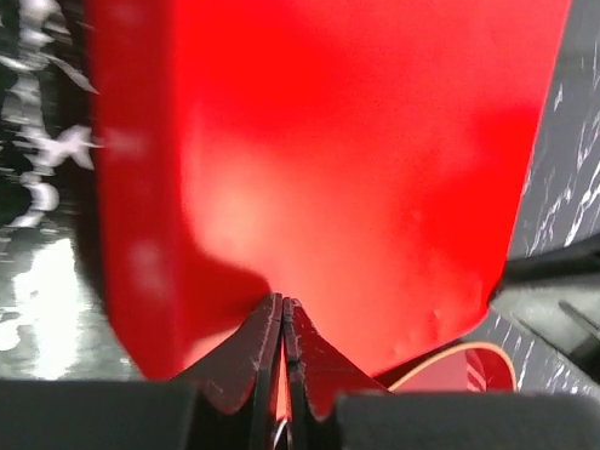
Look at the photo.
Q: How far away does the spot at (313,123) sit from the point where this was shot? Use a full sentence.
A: The spot at (313,123) has a depth from the camera of 5.5 in.
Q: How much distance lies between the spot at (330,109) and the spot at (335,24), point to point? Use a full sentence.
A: distance from the spot at (330,109) to the spot at (335,24) is roughly 0.9 in
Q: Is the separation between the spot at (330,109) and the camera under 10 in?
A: Yes
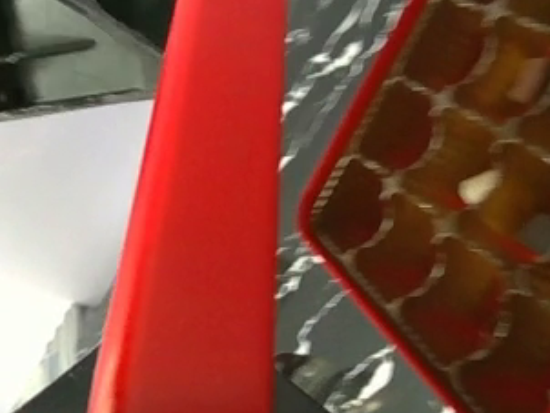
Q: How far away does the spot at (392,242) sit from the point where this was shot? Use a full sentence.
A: The spot at (392,242) has a depth from the camera of 13.2 in.
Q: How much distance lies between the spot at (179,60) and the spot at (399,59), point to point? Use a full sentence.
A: distance from the spot at (179,60) to the spot at (399,59) is roughly 11.1 in
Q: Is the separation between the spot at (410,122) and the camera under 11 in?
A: No
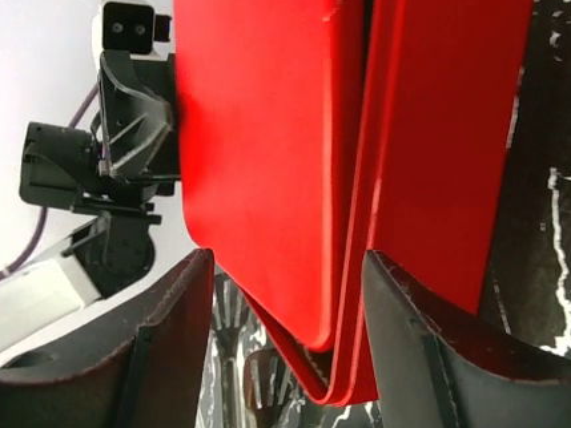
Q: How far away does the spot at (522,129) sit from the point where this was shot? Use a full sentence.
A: The spot at (522,129) has a depth from the camera of 7.2 in.
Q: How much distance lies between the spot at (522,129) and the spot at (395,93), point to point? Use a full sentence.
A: distance from the spot at (522,129) to the spot at (395,93) is roughly 2.1 in
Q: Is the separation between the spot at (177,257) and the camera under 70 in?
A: Yes
